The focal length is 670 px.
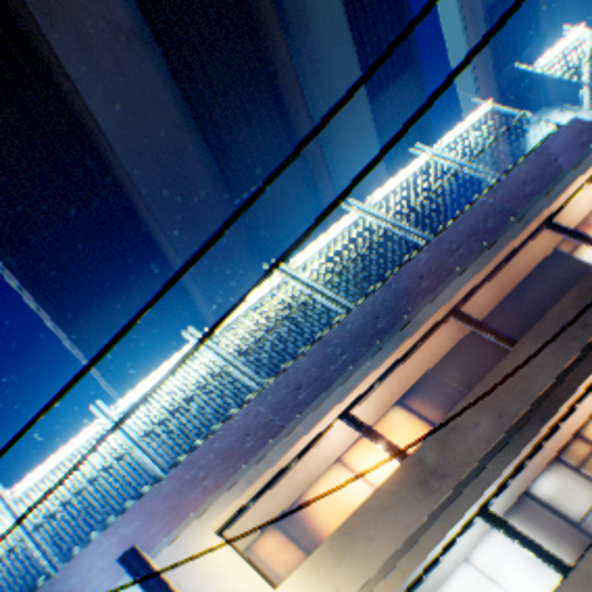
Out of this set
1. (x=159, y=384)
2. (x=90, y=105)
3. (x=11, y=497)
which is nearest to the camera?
(x=159, y=384)

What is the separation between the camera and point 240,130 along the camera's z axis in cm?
2565

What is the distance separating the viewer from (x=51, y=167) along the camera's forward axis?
22.3 m

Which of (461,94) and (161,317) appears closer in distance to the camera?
(161,317)

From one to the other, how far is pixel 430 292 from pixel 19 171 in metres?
14.2

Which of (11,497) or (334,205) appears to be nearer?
(334,205)

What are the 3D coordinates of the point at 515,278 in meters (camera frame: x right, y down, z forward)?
(4.41, -0.35, 13.09)

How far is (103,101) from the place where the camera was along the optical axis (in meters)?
20.8

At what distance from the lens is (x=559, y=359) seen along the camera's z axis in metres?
10.2

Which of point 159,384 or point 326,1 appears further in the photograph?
point 326,1

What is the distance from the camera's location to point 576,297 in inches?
434

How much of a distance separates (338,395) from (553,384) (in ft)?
11.6

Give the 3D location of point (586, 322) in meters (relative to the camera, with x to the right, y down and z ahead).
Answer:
(4.83, 0.40, 10.57)

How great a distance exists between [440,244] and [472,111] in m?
22.9

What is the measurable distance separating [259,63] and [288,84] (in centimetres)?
115

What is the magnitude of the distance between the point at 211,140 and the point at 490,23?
14.0 metres

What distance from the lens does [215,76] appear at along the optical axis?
24.4m

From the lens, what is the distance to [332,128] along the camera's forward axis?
26016 millimetres

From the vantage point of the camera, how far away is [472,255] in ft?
41.4

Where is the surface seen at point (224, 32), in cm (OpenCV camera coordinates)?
(-204, -819, 2406)

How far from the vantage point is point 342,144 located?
2660cm

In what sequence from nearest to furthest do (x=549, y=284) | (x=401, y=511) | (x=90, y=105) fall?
(x=401, y=511) < (x=549, y=284) < (x=90, y=105)

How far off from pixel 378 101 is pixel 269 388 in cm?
1975
